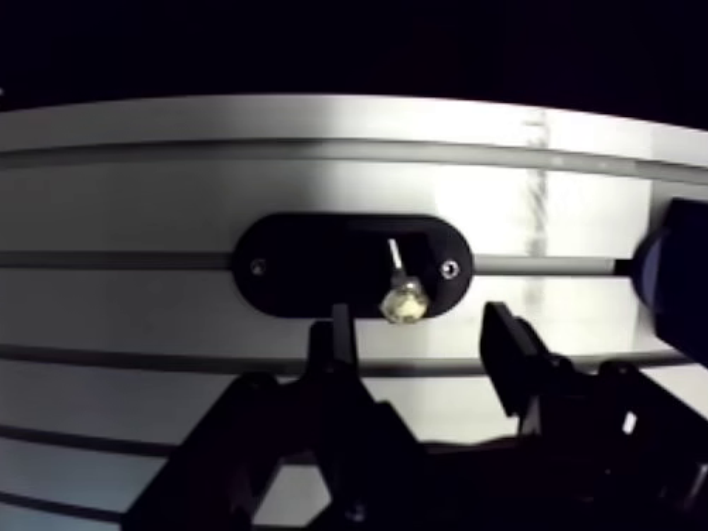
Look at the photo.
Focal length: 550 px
| the black oval holder at (351, 263) camera distance | 22.4 cm. |
| depth of the silvery bolt at (403, 293) | 18.9 cm. |
| the surface at (62, 229) camera distance | 22.9 cm. |
| the surface at (84, 362) camera range | 24.6 cm. |
